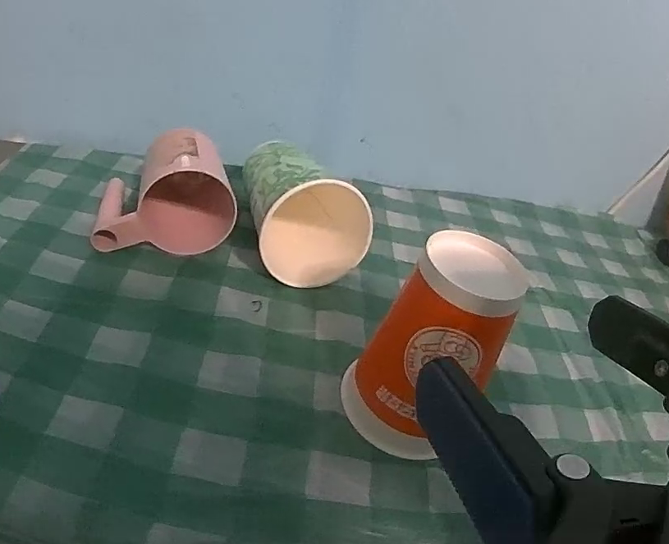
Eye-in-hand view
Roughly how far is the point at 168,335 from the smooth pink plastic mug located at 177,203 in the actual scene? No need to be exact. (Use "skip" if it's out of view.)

The direct distance between the point at 168,335 and the smooth pink plastic mug located at 177,203 works out to 5 in.

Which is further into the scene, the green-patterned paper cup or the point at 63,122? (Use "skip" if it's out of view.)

Of the green-patterned paper cup and the point at 63,122, the more distant from the viewpoint is the point at 63,122.

